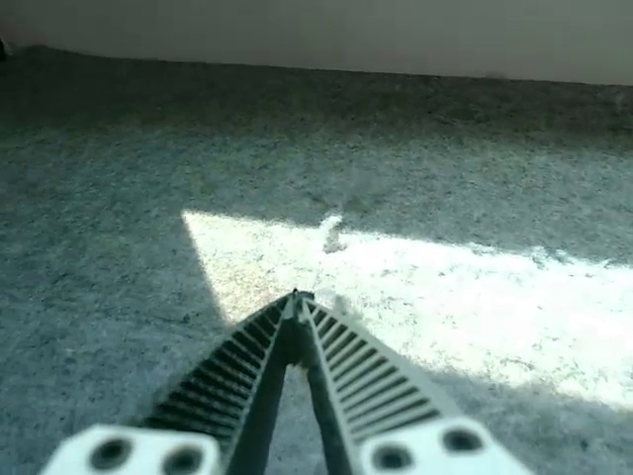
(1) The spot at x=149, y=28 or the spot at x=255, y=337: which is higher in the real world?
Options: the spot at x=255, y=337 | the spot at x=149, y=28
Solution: the spot at x=255, y=337
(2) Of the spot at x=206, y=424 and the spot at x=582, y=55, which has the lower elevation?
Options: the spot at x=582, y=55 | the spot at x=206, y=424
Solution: the spot at x=582, y=55
